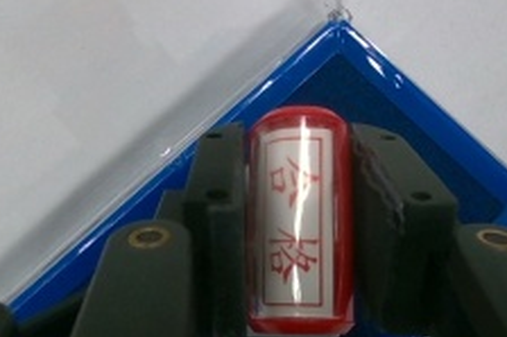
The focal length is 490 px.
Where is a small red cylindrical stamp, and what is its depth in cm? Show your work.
Pixel: (299, 209)
Opposite edges: (299, 107), (299, 333)
Span in the image = 333 - 107 = 226 px
Physical span ≈ 4.8 cm
Depth = focal length × physical span / span in the image = 490 × 4.8 / 226 = 10.4 cm
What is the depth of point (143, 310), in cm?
6.4
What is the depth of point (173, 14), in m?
0.166
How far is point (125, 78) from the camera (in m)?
0.161
